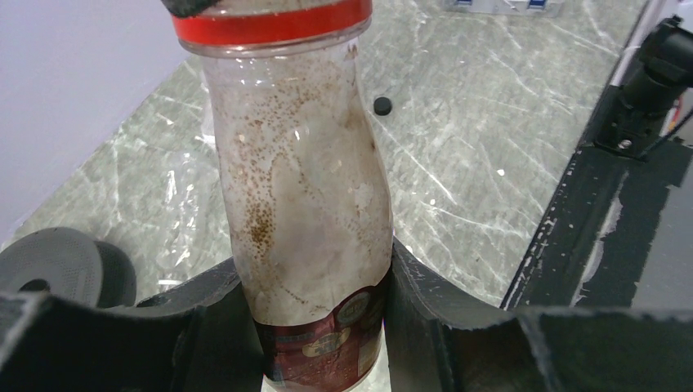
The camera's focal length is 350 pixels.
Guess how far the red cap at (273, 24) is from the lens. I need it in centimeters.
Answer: About 6.3 cm.
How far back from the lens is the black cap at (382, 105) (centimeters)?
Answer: About 56.8 cm.
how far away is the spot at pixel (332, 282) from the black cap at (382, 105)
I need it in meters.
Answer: About 0.508 m.
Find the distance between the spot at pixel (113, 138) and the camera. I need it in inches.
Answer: About 25.3 in.
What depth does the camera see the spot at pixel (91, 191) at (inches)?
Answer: About 23.5 in.
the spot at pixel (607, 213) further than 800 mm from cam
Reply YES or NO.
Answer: NO.
